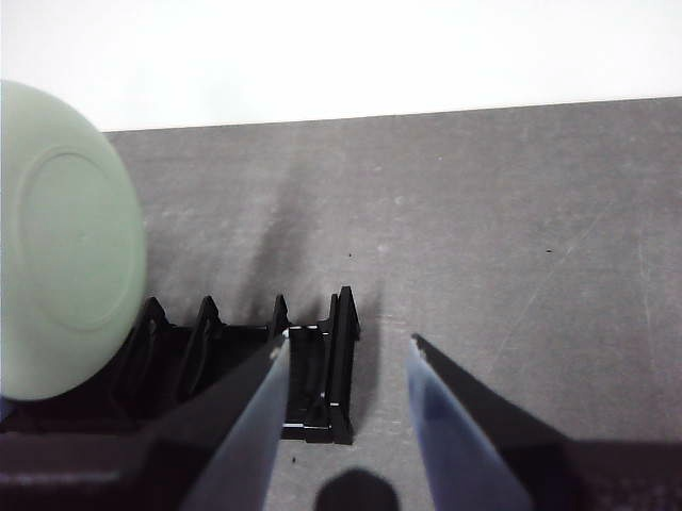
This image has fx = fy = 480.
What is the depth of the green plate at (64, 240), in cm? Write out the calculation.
True size: about 19.3 cm
Edges: (73, 108), (73, 388)
Size in the image = 388 - 108 = 280 px
Distance = focal length * true size / size in the image = 480 * 19.3 / 280 = 33.1 cm
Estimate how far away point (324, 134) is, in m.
0.742
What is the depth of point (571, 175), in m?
0.613
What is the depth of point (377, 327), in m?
0.504
